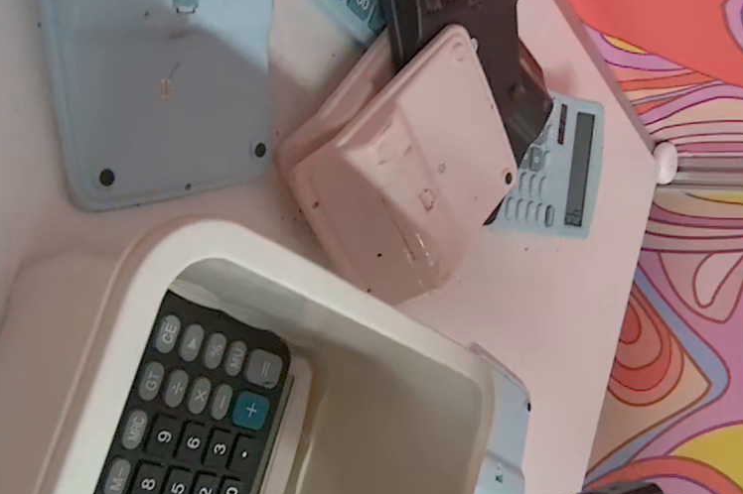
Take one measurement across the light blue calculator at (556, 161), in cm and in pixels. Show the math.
True span ≈ 11.8 cm
Opposite edges: (539, 233), (572, 99)
Span in pixels = sqrt((572 - 539)^2 + (233 - 99)^2) = 138 px
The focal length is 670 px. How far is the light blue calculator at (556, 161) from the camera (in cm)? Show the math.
Distance from the camera = focal length * true span / span in pixels = 670 * 11.8 / 138 = 57.3 cm
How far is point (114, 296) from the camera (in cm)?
18.8
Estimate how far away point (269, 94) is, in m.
0.370
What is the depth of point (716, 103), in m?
0.757
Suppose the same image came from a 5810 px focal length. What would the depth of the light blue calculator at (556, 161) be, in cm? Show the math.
Distance from the camera = focal length * true span / span in pixels = 5810 * 11.8 / 138 = 496.8 cm
